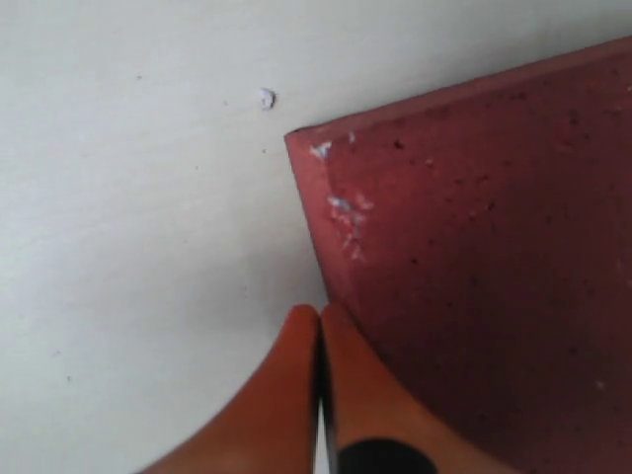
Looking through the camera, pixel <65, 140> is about 5in away.
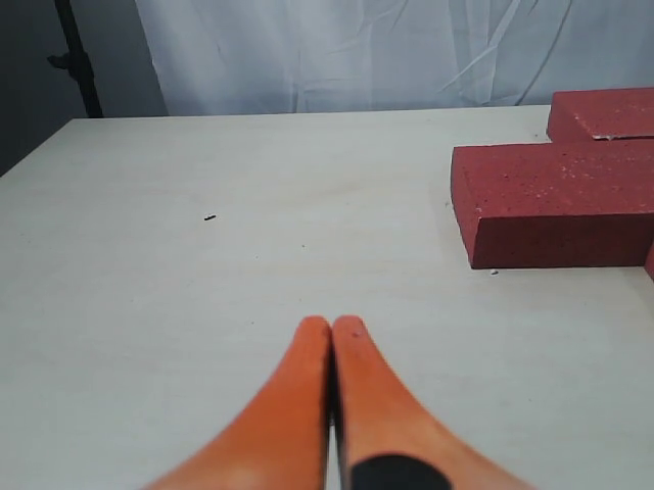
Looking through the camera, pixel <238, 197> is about 20in away.
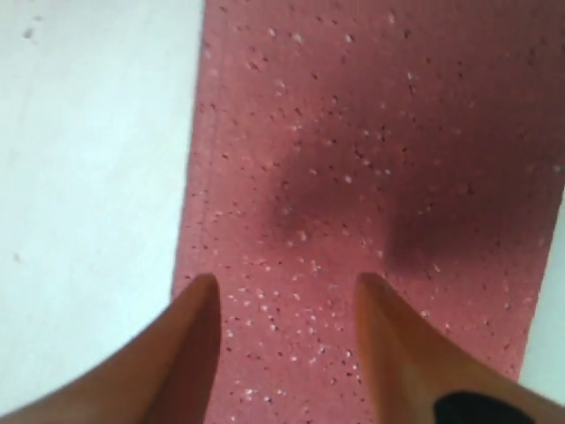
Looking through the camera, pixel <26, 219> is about 9in away.
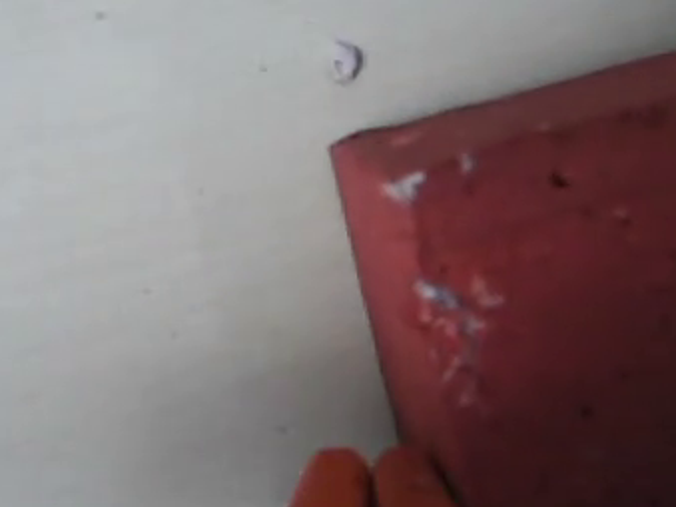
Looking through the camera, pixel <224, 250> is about 6in away.
